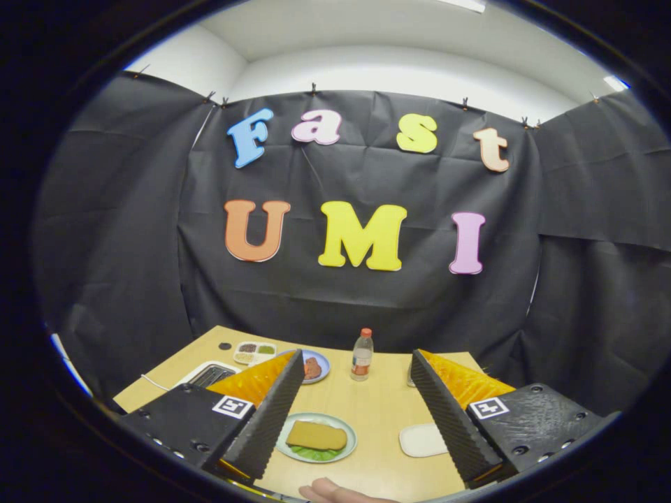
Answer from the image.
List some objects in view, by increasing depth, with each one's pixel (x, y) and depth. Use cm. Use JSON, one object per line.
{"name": "plastic bottle", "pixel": [363, 346], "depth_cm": 63.1}
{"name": "brown meat", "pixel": [313, 370], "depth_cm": 66.2}
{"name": "white divided tray", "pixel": [248, 353], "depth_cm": 68.8}
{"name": "yellow foam letter", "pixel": [416, 135], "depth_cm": 87.4}
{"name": "orange foam letter", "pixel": [238, 212], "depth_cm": 90.9}
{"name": "yellow foam letter", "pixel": [381, 233], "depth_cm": 94.4}

